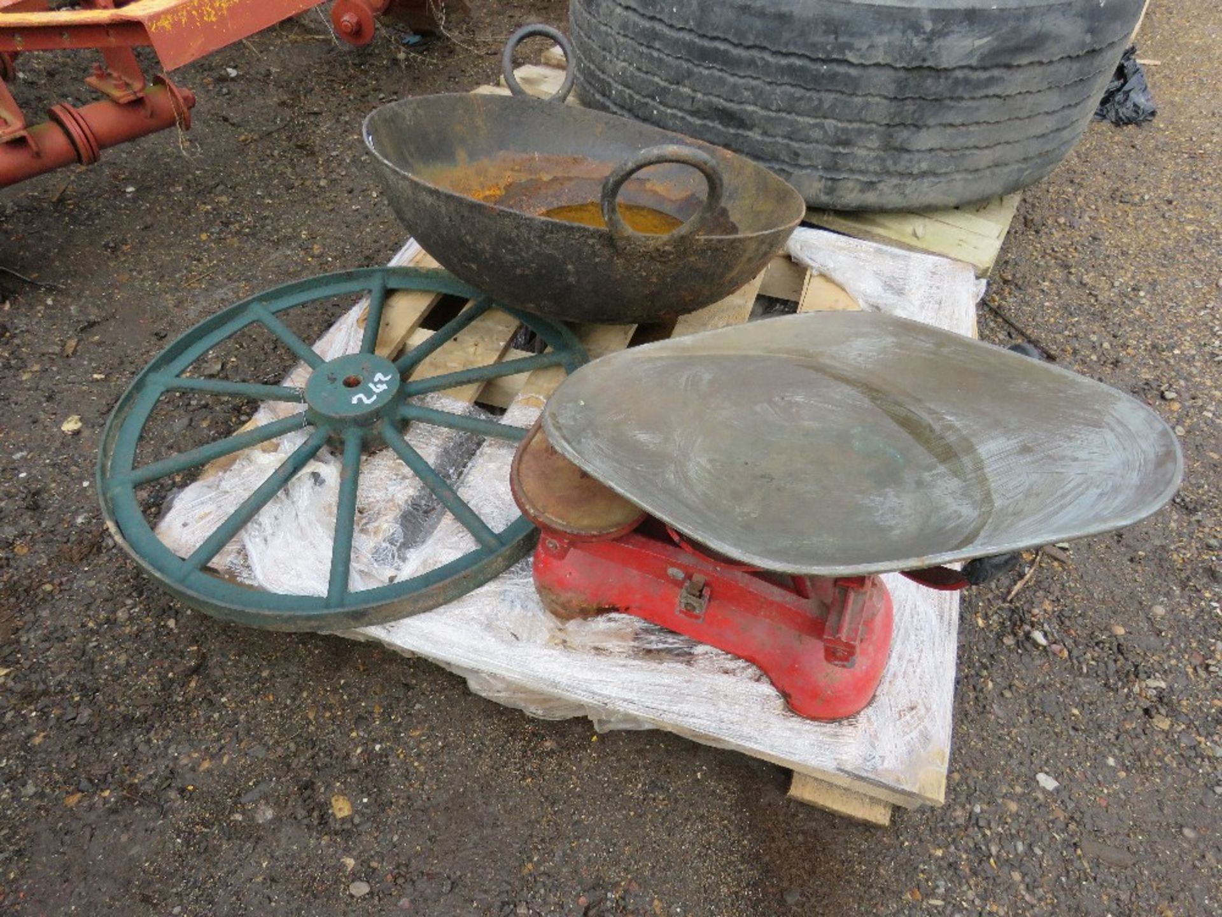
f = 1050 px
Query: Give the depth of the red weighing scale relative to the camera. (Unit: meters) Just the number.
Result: 0.91
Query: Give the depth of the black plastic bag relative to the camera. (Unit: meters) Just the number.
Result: 2.30
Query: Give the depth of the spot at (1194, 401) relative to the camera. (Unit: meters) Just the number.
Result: 1.62
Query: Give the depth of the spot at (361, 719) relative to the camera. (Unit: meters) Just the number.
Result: 1.17
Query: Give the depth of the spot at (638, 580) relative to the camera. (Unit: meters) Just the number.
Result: 1.06
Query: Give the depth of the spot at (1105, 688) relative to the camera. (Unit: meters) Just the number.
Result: 1.27
